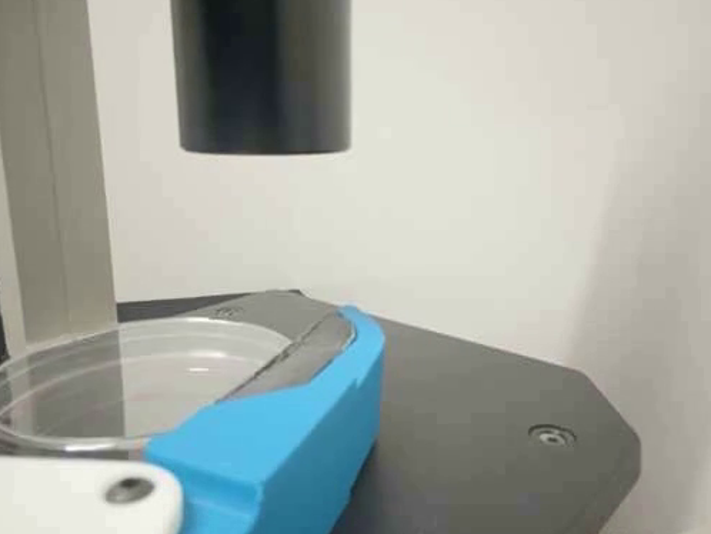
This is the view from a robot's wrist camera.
Report the depth value at point (170, 180). Reply in plain English.
The depth is 22.6 inches.
Depth estimate for the black tube @ (259, 37), please. Reply in plain English.
Estimated at 5.5 inches.
Is point (0, 134) located more distant from the camera compared to point (367, 229)?
No
